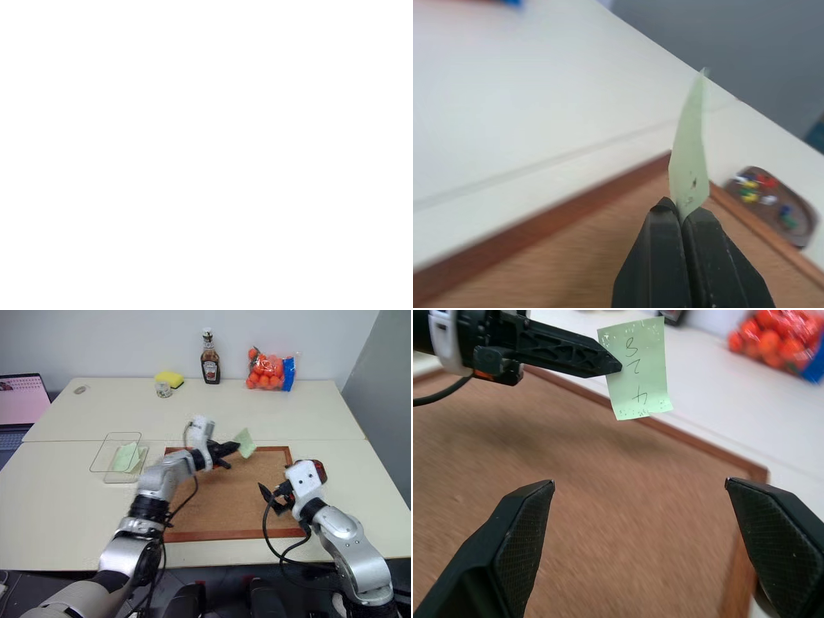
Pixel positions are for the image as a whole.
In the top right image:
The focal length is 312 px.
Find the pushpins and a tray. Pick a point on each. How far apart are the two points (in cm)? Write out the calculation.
Pushpins: pixel (752, 185), depth ≈ 29.5 cm
Tray: pixel (776, 207), depth ≈ 27.9 cm
Difference in the image plane ≈ 2.7 cm
Depth difference = 29.5 - 27.9 = 1.6 cm
Total distance = √(difference in the image plane² + depth difference²) = √(2.7² + 1.6²) = 3.1 cm
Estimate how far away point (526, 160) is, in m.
0.226
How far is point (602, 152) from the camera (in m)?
0.266
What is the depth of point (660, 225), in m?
0.076
